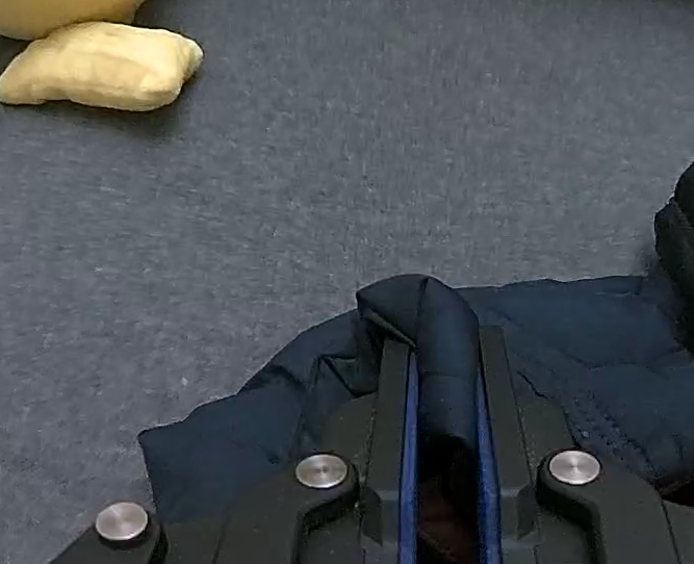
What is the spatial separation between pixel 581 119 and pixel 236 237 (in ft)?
0.631

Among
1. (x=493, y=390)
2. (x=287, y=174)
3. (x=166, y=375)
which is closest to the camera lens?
(x=493, y=390)

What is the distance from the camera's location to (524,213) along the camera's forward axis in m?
0.280

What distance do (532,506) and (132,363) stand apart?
192 mm

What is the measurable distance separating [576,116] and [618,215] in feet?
0.231

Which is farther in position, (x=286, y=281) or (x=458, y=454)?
(x=286, y=281)

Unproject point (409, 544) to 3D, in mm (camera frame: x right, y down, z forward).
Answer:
(7, 33, 74)

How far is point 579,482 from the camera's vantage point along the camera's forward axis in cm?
7.5

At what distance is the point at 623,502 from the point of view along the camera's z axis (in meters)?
0.071

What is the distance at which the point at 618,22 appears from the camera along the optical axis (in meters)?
0.373

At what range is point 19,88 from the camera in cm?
30.0

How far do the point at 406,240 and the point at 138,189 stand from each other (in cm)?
12.4

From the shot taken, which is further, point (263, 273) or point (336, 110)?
point (336, 110)

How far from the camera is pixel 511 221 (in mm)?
278

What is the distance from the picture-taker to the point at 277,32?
1.142 feet

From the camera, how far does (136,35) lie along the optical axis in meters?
0.292

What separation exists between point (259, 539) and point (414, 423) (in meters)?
0.031

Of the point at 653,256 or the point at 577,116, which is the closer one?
the point at 653,256

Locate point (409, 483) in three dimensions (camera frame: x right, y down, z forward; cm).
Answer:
(0.7, 2.6, 8.0)

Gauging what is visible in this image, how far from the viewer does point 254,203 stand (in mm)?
279

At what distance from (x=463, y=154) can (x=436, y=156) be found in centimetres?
1.4

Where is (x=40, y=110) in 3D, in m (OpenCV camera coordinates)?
(-0.170, -0.085, 0.307)

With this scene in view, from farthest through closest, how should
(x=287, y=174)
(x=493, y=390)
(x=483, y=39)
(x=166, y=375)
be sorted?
(x=483, y=39)
(x=287, y=174)
(x=166, y=375)
(x=493, y=390)
